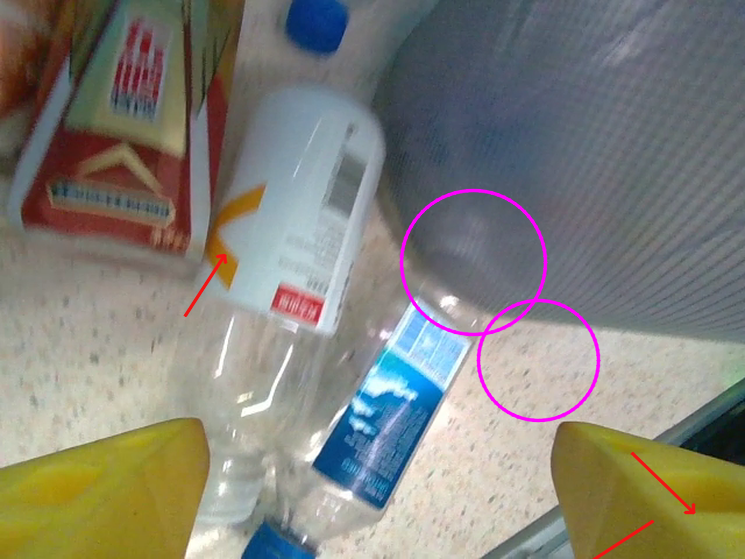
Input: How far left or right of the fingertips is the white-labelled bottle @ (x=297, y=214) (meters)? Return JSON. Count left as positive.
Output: {"left_m": 0.033}
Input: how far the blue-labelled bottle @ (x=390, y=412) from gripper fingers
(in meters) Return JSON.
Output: {"estimate_m": 0.114}
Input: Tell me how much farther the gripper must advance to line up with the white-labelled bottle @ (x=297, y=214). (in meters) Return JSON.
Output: {"estimate_m": 0.106}
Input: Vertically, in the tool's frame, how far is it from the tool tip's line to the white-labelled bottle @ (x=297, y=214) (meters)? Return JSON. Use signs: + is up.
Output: {"up_m": 0.013}
